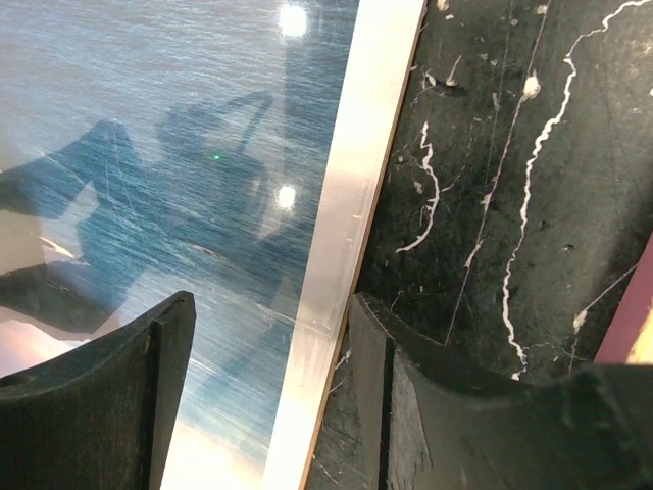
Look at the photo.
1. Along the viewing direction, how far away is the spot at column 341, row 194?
Roughly 13.8cm from the viewpoint.
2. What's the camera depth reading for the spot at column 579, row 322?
About 12.8cm.
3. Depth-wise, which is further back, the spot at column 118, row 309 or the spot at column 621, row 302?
I think the spot at column 118, row 309.
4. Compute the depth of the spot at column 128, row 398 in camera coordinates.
The camera is 8.3cm from the spot at column 128, row 398.
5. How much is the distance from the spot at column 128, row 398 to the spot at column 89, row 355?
Best guess: 1.2cm.
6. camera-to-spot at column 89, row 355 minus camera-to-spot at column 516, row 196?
Something like -3.8cm.
